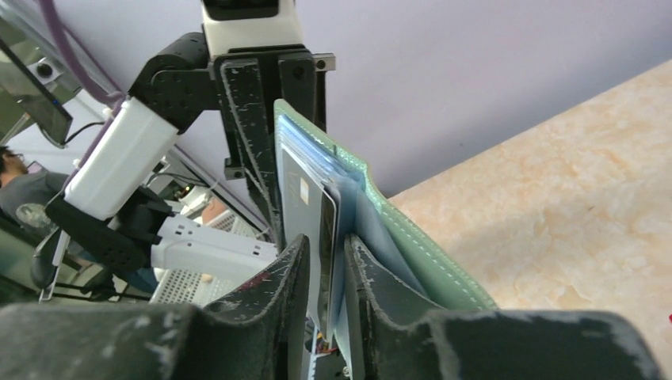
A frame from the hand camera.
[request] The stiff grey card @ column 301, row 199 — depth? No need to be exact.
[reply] 157 mm
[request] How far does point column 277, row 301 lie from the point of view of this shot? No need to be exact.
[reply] 78 mm
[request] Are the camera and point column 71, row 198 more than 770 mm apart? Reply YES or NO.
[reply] NO
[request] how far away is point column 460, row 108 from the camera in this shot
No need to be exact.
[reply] 647 mm
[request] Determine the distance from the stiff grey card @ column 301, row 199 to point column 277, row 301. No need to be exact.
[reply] 82 mm
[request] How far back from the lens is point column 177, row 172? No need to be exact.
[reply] 753 mm
